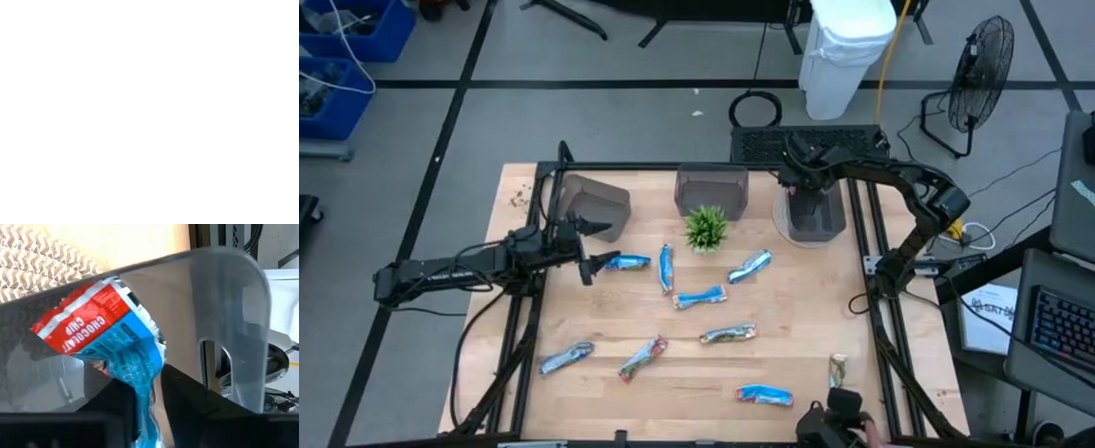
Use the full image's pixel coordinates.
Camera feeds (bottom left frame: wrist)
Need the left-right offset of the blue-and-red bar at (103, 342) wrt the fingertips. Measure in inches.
Left 0.8 in.

